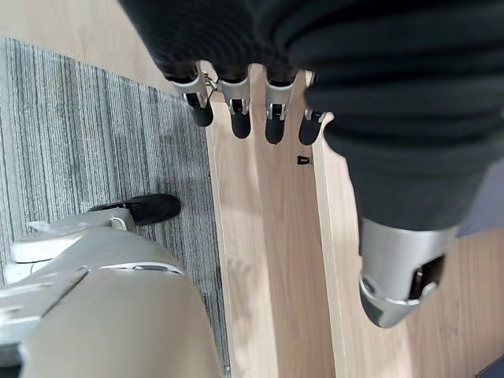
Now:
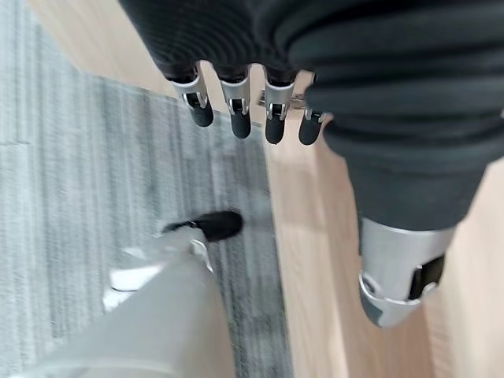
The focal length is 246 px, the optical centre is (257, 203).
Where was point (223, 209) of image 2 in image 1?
[158, 192]
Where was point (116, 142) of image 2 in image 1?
[32, 114]
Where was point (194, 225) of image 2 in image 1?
[124, 207]
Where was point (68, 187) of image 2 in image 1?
out of view
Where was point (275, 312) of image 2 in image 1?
[212, 290]
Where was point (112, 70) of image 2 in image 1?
[26, 32]
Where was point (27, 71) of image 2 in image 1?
out of view
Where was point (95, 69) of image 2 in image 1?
[7, 30]
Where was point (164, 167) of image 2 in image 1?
[91, 144]
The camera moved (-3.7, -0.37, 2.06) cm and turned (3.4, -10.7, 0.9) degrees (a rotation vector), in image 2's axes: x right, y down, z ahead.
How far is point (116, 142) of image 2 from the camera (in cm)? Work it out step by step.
Match in image 1: (32, 114)
Lens distortion: small
Without the rotation = (32, 114) rotated by (-3.4, 10.7, -0.9) degrees = (107, 143)
Parallax in x = 107 - 116 = -9 px, too small to triangulate
Depth by eye ≈ 57.9 cm
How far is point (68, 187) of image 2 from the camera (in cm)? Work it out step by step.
Match in image 1: out of view, so can't triangulate
Depth by eye ≈ 54.9 cm
